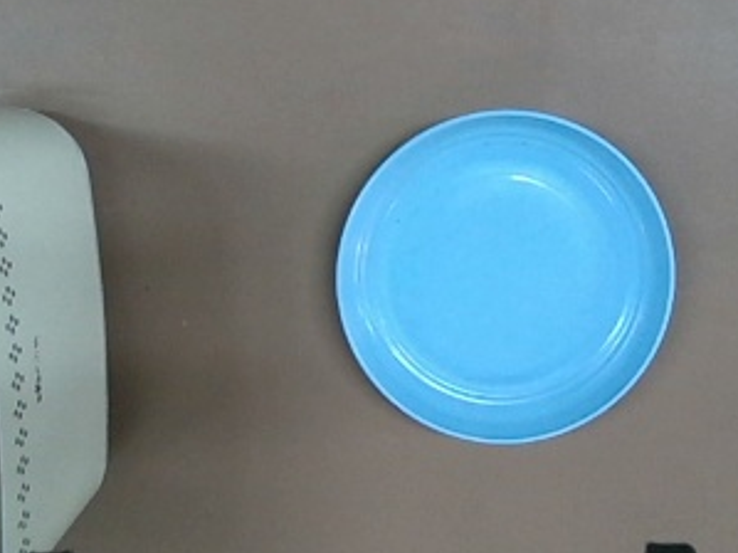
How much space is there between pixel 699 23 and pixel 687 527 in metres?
0.315

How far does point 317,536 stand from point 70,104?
304 mm

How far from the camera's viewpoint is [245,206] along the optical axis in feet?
1.890

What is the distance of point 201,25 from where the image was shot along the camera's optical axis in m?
0.557

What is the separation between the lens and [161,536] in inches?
24.28

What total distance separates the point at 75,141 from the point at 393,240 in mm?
193

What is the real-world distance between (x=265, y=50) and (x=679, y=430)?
34.5cm

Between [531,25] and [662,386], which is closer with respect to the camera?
[531,25]

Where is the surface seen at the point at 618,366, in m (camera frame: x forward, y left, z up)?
(0.572, -0.150, -0.054)

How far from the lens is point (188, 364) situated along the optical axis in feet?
1.953

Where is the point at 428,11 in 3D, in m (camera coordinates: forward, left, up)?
(0.552, -0.035, 0.156)

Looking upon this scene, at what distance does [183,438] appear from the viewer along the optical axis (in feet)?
1.982

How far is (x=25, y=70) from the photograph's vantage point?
0.564m

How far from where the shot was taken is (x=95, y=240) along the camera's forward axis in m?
0.562

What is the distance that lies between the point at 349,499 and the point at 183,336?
14.4cm

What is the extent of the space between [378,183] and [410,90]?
61 millimetres

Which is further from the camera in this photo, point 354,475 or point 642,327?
point 354,475

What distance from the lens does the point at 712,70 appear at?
1.816ft

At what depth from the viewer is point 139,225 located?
580mm

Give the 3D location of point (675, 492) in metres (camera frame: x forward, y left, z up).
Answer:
(0.603, -0.194, -0.136)

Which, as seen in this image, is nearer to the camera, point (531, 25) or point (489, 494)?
point (531, 25)
